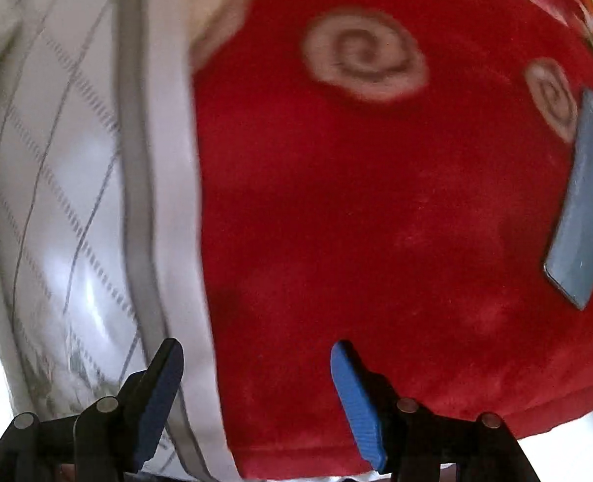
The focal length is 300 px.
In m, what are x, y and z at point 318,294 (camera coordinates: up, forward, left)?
(-0.023, 0.129, -0.009)

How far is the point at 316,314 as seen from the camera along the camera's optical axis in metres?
0.13

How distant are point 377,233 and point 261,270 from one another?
0.168ft

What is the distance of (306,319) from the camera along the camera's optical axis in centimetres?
13.0

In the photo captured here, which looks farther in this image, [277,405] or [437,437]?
[277,405]

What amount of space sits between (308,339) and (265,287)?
30mm

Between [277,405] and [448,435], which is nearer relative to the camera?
[448,435]

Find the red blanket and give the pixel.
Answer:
[406,228]

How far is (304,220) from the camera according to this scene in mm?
126

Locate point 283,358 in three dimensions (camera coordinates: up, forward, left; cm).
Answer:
(-5.3, 13.2, 0.5)

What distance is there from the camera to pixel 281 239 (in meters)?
0.13

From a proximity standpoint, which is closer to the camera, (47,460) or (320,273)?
(47,460)

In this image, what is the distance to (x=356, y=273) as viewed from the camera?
0.13m

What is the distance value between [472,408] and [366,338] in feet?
0.27

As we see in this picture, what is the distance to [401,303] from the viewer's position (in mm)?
129

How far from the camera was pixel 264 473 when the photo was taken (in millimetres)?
136

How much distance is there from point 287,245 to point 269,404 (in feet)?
0.26

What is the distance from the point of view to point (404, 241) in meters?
0.13
